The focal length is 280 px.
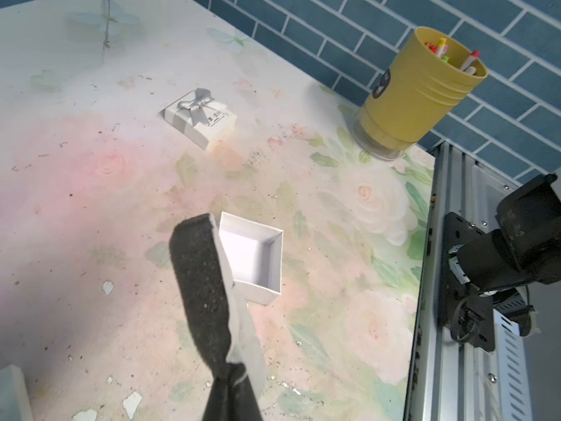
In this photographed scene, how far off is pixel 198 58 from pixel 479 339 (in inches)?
21.69

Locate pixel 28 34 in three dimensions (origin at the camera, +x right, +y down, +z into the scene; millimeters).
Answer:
(-357, -236, 343)

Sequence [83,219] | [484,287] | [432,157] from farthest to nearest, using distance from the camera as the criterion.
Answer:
[432,157] → [484,287] → [83,219]

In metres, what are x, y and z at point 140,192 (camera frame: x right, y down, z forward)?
(-0.158, -0.018, 0.293)

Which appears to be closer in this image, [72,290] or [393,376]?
[72,290]

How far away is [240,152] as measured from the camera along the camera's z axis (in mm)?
392

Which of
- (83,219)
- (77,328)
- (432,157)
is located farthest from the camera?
(432,157)

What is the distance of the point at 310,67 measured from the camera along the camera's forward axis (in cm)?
65.6

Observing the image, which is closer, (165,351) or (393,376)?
(165,351)

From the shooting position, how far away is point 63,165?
269 mm

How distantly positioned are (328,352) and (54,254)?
0.923 ft

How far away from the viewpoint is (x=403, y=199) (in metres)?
0.498

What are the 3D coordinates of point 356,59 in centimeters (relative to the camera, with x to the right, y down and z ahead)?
(14.8, -29.0, 61.7)

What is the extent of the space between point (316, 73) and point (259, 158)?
1.166 ft

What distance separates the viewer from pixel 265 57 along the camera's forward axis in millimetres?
566

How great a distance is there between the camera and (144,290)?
24.4cm

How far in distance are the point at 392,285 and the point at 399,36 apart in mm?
439

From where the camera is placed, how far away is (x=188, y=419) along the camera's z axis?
0.212 meters

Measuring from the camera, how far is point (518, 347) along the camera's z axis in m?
0.426

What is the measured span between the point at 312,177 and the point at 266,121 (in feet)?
0.373

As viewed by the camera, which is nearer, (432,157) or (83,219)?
(83,219)

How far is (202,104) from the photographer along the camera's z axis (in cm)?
37.5

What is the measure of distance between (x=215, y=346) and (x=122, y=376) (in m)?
0.181
